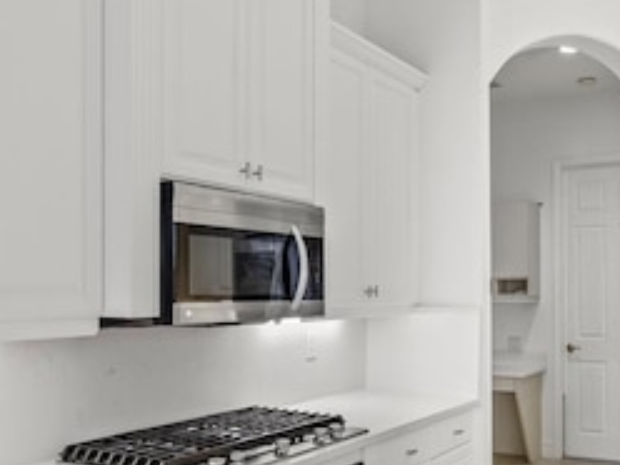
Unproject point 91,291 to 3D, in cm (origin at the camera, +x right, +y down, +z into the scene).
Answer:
(-57, 16, 220)

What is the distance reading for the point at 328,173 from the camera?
3.11m

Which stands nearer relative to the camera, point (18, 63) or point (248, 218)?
point (18, 63)

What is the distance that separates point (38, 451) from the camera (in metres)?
2.41

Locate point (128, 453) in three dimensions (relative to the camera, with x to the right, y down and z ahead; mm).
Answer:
(-508, 630, 2331)

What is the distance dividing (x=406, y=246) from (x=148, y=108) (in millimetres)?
1866

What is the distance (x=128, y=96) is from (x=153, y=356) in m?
0.98

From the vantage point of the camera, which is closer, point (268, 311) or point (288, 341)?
point (268, 311)

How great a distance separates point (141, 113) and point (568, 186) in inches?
199

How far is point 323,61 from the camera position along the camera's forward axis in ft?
10.1

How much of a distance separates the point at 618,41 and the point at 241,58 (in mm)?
2463

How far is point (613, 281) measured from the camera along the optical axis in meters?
6.35

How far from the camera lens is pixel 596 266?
6438 mm

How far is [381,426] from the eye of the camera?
3049mm

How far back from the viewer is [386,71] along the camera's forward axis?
3.76m

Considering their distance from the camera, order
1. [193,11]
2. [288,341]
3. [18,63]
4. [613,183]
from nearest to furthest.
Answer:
1. [18,63]
2. [193,11]
3. [288,341]
4. [613,183]

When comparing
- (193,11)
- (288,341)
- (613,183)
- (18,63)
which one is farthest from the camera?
(613,183)

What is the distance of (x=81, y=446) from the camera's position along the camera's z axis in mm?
2457

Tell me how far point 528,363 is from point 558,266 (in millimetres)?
843

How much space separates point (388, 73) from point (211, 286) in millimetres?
1754

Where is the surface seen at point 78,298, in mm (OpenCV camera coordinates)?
(-594, 176, 2166)

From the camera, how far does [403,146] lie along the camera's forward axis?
3.90 metres

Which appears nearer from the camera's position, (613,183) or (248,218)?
(248,218)
